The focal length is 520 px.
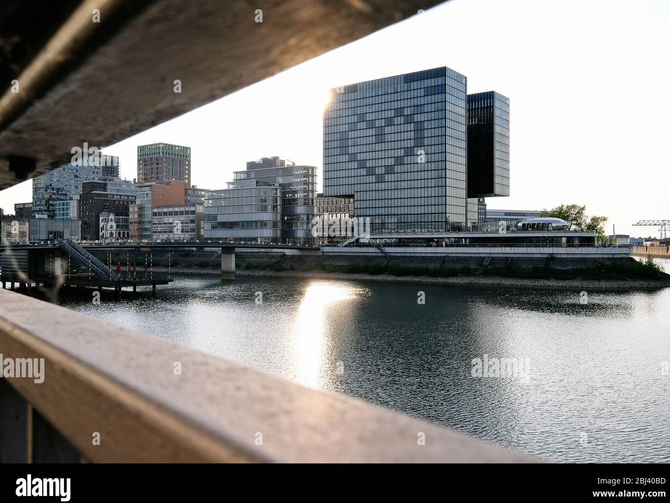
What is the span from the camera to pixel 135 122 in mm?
3659

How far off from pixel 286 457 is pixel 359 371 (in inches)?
987

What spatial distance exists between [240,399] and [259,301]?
53176 mm

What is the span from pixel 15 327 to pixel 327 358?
87.2 feet

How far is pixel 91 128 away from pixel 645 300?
2370 inches

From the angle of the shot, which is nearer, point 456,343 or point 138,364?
point 138,364

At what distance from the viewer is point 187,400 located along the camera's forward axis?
119 centimetres

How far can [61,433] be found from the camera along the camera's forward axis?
1761mm

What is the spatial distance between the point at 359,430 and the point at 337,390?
70.7 ft

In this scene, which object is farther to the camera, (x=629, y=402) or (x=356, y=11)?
(x=629, y=402)

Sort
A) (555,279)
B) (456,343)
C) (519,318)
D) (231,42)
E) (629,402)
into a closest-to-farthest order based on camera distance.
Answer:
(231,42) < (629,402) < (456,343) < (519,318) < (555,279)

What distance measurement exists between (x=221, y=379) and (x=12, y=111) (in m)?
3.18

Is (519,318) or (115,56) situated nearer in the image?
(115,56)

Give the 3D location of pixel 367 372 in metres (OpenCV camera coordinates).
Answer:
(1.57, 5.83, 25.06)

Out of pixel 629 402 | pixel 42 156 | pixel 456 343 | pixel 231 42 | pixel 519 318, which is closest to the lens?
pixel 231 42

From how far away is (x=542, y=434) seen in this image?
17683mm

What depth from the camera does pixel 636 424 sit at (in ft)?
60.3

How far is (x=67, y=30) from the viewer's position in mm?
2447

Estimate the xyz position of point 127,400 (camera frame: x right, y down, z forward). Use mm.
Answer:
(-510, 366, 1282)

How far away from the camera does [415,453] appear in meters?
0.98

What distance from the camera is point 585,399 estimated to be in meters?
21.2

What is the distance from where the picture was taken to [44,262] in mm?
76657

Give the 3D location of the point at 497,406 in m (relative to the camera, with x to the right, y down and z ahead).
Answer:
(6.38, 6.07, 20.36)
